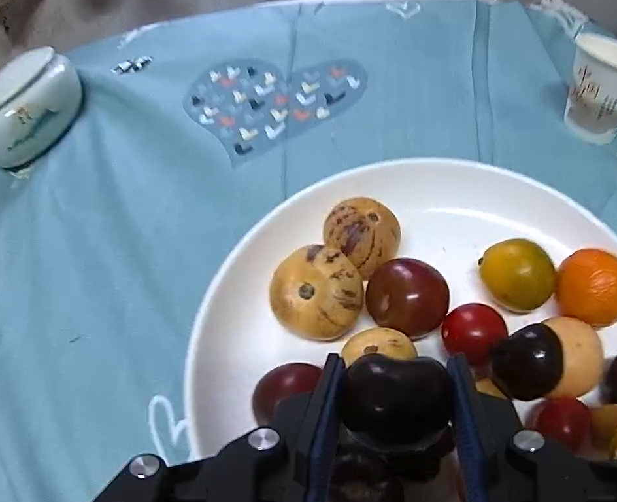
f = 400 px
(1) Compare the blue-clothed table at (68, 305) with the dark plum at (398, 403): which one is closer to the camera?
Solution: the dark plum
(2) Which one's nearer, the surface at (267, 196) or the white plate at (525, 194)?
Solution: the white plate at (525, 194)
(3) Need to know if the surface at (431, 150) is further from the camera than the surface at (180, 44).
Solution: no
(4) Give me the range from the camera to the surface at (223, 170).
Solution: 29.0 centimeters
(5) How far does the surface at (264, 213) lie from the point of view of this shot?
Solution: 26.4 centimeters
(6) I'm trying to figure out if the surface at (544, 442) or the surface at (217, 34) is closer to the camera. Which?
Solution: the surface at (544, 442)
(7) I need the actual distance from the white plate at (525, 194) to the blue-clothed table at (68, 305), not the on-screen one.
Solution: 30.9 centimeters
